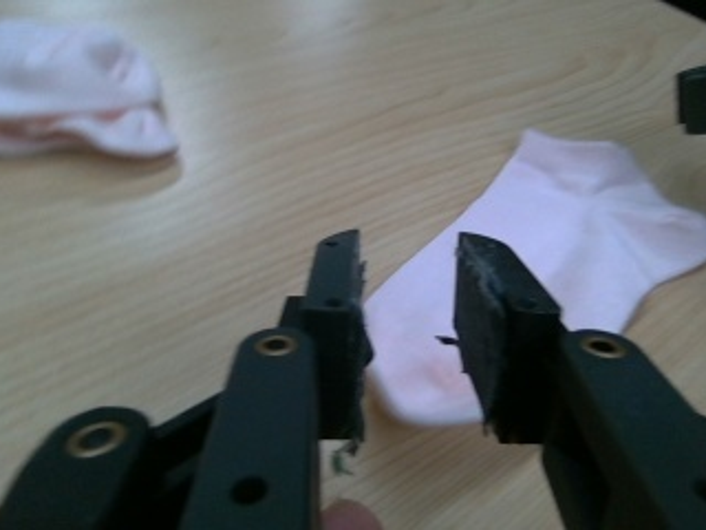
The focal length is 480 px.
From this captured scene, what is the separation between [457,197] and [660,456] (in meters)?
0.169

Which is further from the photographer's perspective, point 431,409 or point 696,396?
point 696,396

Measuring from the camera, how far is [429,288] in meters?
0.171

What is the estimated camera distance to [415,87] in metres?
0.270

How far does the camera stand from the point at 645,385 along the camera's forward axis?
2.44 inches

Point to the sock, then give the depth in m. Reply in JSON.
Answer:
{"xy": [424, 365], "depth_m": 0.145}

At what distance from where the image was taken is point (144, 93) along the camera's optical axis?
8.03 inches

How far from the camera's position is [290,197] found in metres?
0.196

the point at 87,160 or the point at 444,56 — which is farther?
the point at 444,56

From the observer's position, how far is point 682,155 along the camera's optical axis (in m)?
0.265

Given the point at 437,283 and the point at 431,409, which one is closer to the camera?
the point at 431,409

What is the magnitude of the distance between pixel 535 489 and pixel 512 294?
0.084 meters

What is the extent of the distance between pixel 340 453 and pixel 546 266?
0.109m

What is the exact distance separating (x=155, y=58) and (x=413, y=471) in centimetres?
23.4

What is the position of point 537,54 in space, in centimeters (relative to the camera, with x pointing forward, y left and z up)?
(32.4, -12.6, 14.4)

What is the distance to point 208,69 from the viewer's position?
0.250m

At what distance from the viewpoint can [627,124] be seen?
279 mm

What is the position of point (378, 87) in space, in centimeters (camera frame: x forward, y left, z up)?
(26.3, -1.4, 9.8)
